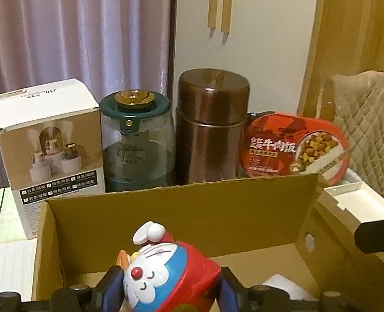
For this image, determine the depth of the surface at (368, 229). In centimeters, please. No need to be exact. Estimated at 18 centimeters.
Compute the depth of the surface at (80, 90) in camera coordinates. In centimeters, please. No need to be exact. About 42 centimeters.
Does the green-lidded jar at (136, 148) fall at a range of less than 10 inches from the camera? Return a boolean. false
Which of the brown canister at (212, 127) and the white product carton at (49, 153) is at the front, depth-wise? The white product carton is the nearer one.
